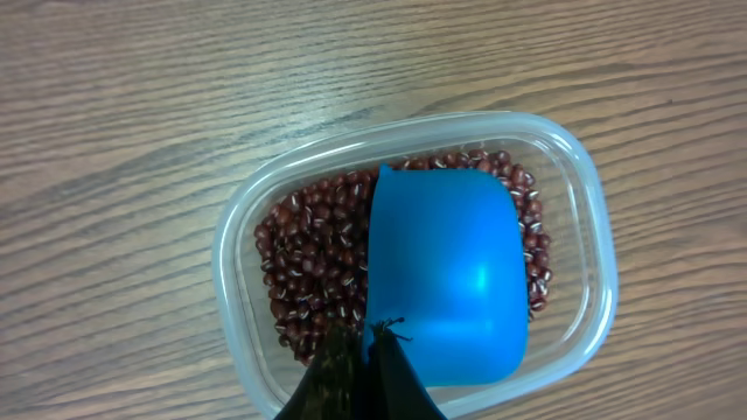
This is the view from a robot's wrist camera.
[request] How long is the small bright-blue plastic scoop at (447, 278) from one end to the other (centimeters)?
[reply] I'd say 7.3 cm.
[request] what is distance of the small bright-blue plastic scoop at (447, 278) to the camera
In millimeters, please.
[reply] 111 mm from the camera.
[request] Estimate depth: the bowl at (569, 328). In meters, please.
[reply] 0.166 m.
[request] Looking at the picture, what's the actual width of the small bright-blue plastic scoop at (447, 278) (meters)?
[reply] Something like 0.049 m.
